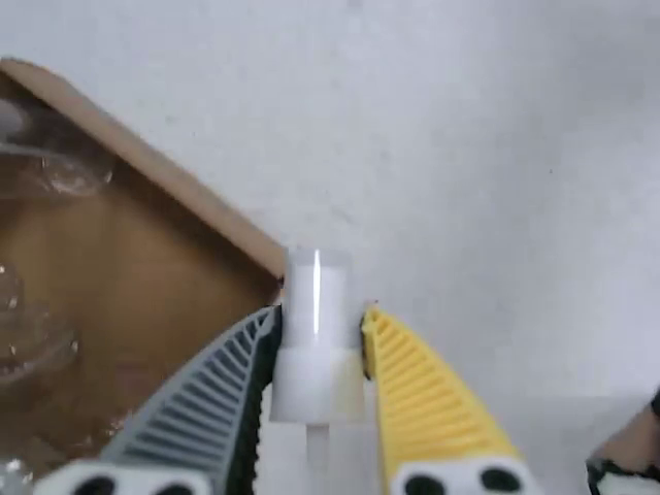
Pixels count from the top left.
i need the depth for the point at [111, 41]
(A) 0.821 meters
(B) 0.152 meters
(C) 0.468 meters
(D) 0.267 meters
D
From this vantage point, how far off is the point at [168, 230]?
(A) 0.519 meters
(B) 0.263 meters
B
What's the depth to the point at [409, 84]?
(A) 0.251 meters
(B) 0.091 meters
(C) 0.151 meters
A
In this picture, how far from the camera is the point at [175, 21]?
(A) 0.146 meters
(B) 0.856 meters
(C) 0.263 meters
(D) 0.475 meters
C
